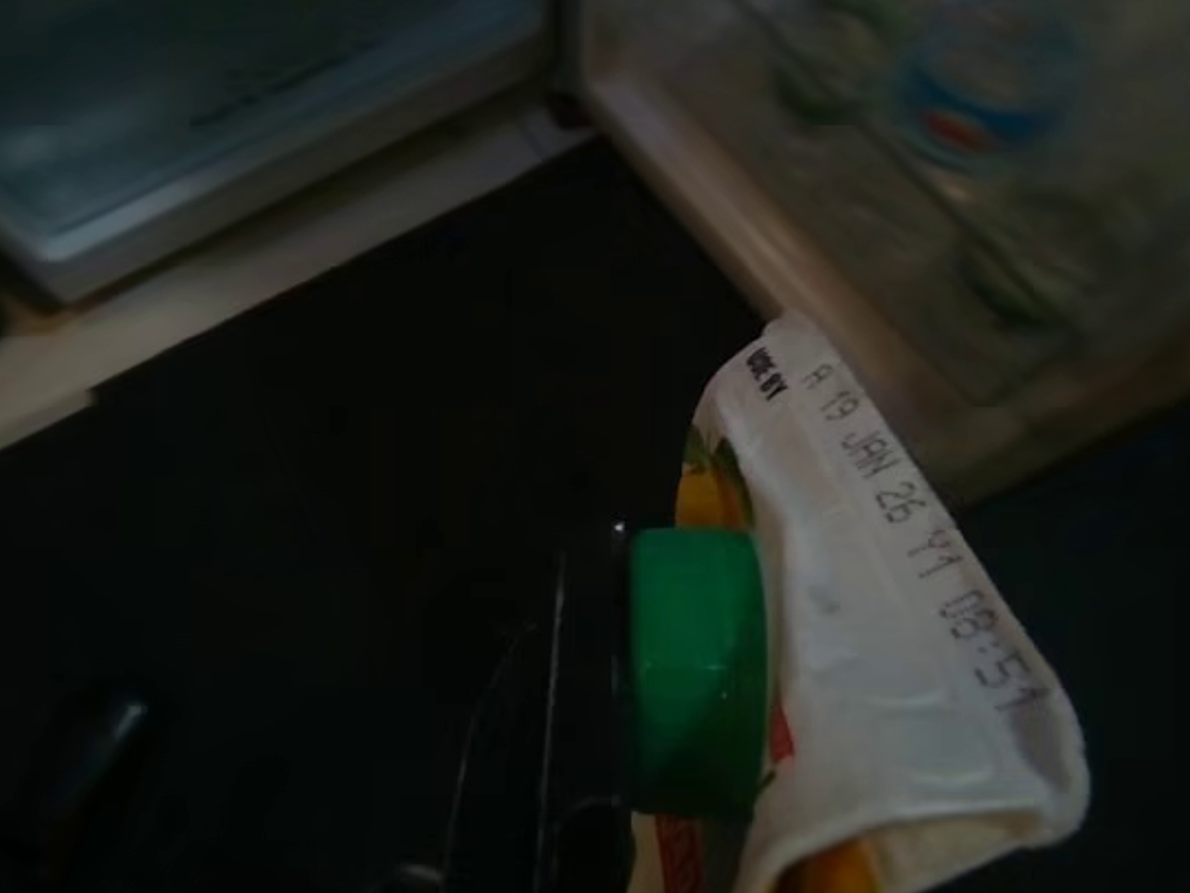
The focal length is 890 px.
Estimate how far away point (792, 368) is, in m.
0.102
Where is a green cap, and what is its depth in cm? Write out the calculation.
Position in the image: (696, 586)
Edges: (698, 531), (698, 814)
Size in pixels = 814 - 531 = 283 px
Physical size ≈ 2.6 cm
Depth = focal length * physical size / size in pixels = 890 * 2.6 / 283 = 8.2 cm
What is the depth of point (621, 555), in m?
0.093
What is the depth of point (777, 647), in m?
0.080
